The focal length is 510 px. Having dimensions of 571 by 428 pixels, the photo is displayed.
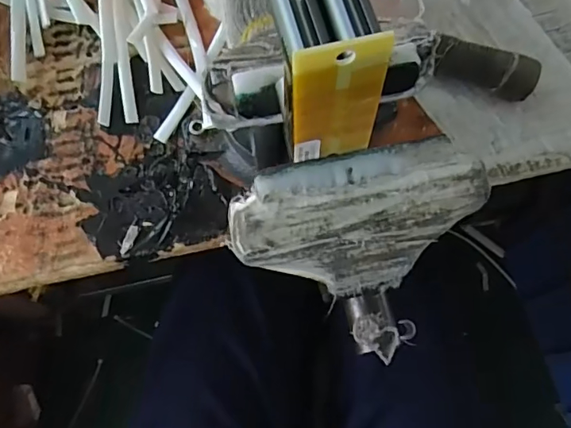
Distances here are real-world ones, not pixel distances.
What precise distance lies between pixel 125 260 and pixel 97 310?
0.808m

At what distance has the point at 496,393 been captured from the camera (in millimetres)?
1184

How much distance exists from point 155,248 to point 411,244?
0.588 feet

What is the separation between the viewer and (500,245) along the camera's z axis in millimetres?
1205

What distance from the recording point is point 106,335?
1.062 m

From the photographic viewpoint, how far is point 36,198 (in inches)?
13.17

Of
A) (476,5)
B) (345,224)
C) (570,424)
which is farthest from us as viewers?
(570,424)

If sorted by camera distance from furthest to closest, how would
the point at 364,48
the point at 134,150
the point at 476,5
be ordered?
the point at 476,5
the point at 134,150
the point at 364,48

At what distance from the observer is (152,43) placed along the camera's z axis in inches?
14.42

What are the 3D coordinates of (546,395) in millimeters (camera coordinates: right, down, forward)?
(579, 401, 1120)

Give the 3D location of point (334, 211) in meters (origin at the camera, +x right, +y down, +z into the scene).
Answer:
(0.020, -0.001, 0.202)

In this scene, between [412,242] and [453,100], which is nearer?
[412,242]

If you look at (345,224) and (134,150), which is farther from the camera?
(134,150)

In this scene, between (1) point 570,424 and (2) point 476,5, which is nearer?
(2) point 476,5

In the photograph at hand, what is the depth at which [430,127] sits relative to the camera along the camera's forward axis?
36.0 cm

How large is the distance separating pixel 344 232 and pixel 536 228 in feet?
3.231

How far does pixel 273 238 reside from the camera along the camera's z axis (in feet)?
0.654

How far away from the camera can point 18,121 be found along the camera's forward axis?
35.4 cm

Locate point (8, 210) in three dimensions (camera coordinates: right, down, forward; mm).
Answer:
(-179, -2, 331)

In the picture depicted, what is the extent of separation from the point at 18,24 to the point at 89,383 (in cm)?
84.9

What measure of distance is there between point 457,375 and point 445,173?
113.7 centimetres

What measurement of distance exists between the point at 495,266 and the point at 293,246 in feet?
3.626

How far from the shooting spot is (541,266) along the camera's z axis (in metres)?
1.050
